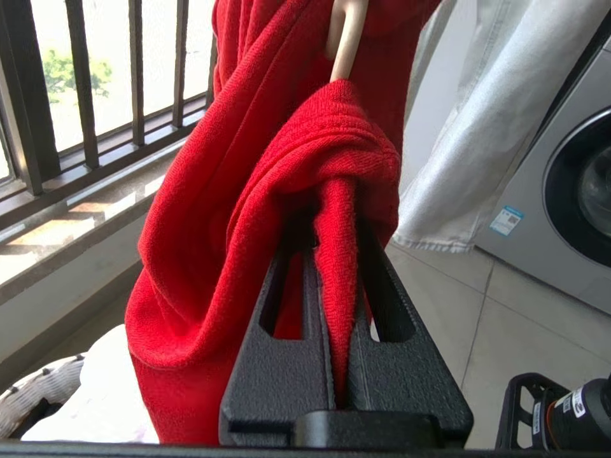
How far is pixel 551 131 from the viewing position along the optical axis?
1.19 m

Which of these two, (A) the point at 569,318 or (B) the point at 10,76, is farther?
(A) the point at 569,318

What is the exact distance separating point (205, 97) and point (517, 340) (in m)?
1.15

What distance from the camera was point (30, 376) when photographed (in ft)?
1.68

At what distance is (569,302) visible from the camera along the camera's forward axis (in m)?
1.43

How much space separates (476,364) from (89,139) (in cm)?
110.6

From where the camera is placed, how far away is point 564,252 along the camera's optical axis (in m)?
1.33

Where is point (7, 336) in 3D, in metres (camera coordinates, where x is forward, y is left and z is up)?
(0.742, 0.557, -0.202)

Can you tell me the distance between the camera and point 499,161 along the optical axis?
60.8 centimetres

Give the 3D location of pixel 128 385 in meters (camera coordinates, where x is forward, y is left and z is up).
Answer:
(0.520, 0.229, -0.202)

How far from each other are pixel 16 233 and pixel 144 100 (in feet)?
1.37

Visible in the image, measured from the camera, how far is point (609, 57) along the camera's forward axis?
3.447 feet

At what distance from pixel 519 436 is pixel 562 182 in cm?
97.7

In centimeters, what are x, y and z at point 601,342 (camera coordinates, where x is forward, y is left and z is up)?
(132.4, -92.8, -35.7)

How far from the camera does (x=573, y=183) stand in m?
1.23

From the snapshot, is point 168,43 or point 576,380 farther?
point 576,380

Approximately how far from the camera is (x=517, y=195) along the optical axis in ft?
4.33

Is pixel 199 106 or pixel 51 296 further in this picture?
pixel 199 106

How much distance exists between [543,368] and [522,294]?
11.11 inches

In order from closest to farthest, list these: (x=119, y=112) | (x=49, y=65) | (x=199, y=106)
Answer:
1. (x=49, y=65)
2. (x=119, y=112)
3. (x=199, y=106)

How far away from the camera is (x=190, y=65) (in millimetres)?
1033

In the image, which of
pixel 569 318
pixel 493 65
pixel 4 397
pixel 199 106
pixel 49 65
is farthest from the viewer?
pixel 569 318

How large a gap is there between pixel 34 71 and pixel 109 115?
0.25m
